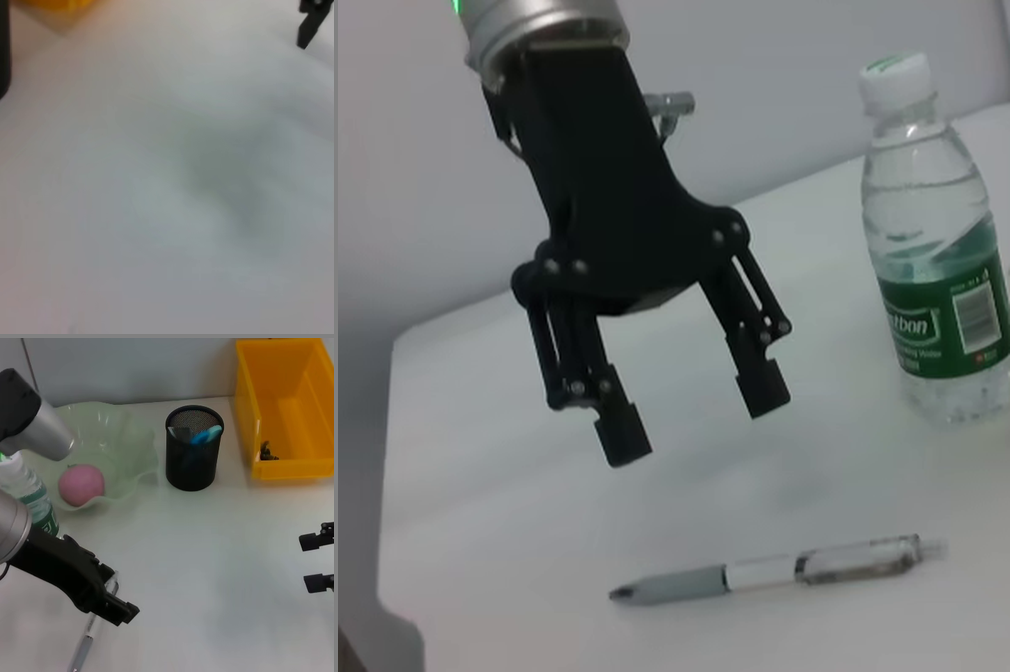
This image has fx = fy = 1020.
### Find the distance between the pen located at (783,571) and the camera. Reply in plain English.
The pen located at (783,571) sits about 43.2 centimetres away.

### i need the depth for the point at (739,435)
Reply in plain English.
55.7 centimetres.

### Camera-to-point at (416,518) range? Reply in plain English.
It's 58.8 centimetres away.

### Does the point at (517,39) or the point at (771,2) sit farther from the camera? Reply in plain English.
That's the point at (771,2).

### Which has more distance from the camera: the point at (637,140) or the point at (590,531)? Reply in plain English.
Looks like the point at (590,531).

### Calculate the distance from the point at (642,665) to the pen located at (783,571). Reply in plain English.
approx 6.9 centimetres

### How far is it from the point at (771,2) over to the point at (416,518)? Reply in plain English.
Just about 52.5 centimetres.

